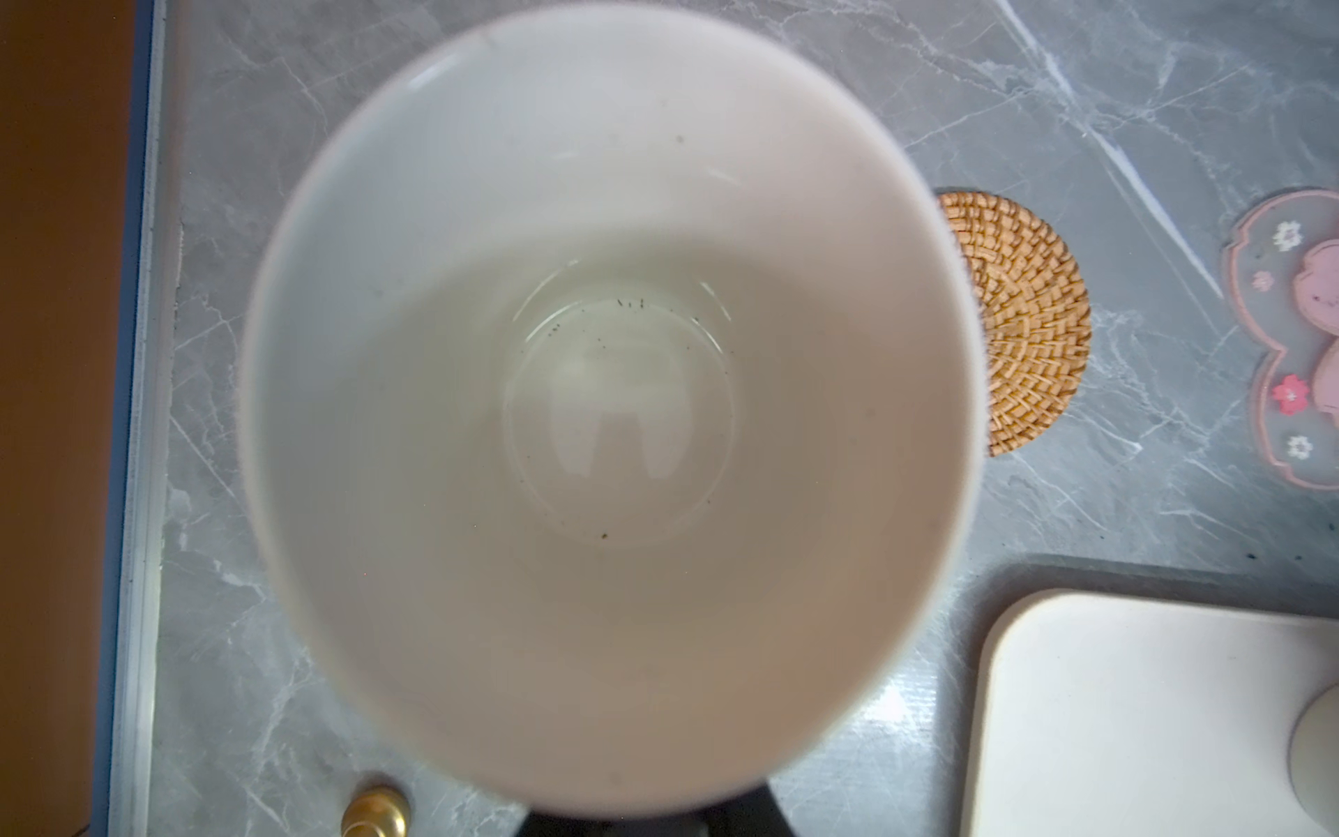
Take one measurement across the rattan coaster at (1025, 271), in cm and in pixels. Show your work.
Physical size: about 9.4 cm
Edges: (1003, 198), (1048, 426)
Size in the image = sqrt((1048 - 1003)^2 + (426 - 198)^2) = 232 px
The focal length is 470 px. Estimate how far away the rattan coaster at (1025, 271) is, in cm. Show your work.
Distance = focal length * physical size / size in the image = 470 * 9.4 / 232 = 19.0 cm
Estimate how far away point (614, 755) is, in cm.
6.7
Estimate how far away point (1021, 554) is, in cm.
20.7
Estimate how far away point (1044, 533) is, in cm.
20.7
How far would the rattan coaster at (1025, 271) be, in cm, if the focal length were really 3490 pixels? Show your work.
Distance = focal length * physical size / size in the image = 3490 * 9.4 / 232 = 141.4 cm
